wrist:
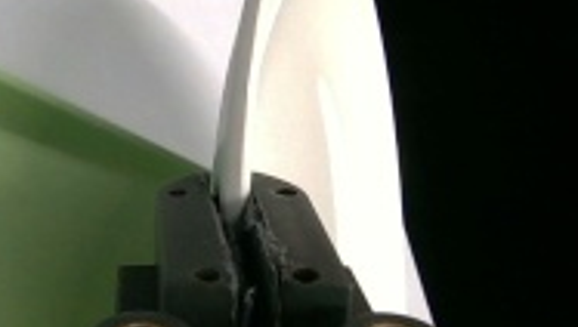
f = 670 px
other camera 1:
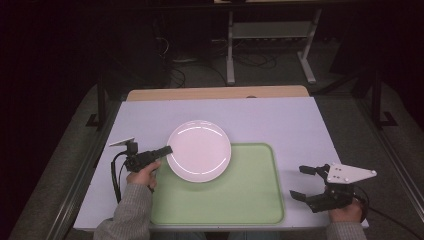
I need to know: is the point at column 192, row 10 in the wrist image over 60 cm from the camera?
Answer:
no
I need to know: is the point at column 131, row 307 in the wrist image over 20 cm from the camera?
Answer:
no
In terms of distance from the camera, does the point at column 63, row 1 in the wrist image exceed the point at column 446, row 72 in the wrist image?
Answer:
no
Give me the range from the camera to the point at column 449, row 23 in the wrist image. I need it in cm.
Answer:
152.5
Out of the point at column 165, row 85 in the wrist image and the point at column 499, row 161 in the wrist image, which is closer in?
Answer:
point at column 165, row 85 in the wrist image
